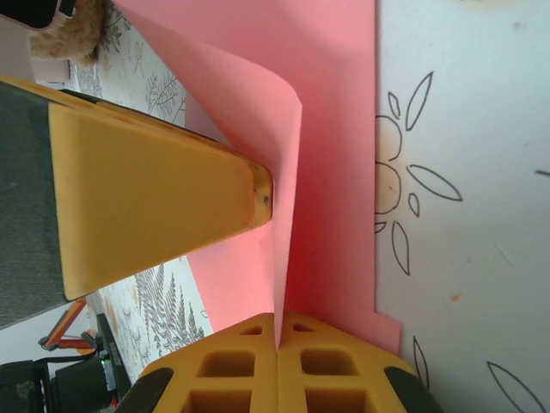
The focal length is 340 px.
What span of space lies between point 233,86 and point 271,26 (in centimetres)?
1.9

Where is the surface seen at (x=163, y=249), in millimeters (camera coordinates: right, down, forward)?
(-22, 9, 68)

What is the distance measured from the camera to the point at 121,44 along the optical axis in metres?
0.213

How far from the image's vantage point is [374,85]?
66mm

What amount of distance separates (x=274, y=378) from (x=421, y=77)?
59 mm

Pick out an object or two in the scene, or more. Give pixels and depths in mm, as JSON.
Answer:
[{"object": "sheet", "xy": [335, 129], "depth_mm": 75}]

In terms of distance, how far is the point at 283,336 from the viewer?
0.076 m

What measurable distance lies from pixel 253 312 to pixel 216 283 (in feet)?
0.092

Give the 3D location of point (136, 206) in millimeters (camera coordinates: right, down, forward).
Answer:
(-26, 0, 64)

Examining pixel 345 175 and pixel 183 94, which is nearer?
pixel 345 175

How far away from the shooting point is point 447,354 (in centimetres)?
6.2

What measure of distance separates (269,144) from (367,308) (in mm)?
45

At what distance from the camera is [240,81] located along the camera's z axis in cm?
8.1

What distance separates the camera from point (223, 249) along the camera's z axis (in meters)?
0.130

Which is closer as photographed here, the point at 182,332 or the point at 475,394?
the point at 475,394

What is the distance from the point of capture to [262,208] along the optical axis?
0.279ft

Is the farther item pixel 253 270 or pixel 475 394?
pixel 253 270

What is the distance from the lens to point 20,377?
37.5 cm
